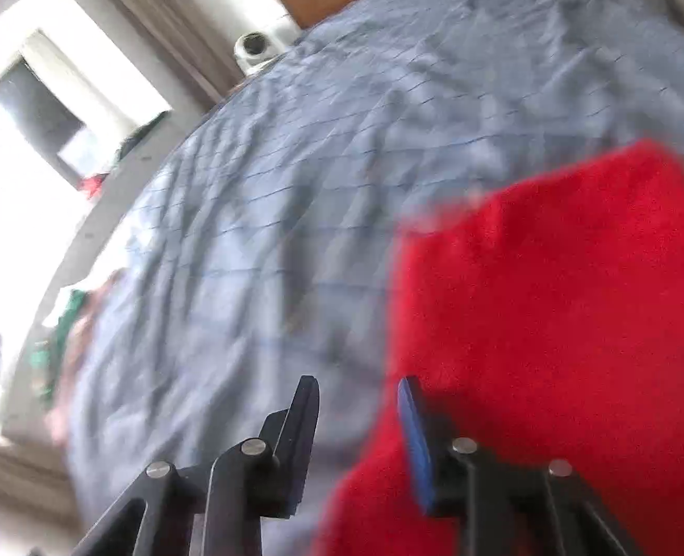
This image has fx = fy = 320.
Behind the red garment located at 560,321, at a greater camera distance, sits the bedspread located at 299,180, by 0.212m.
Pixel 179,359 is at a depth of 0.268m.
The z-distance from the camera to pixel 163,466 is 0.063m.
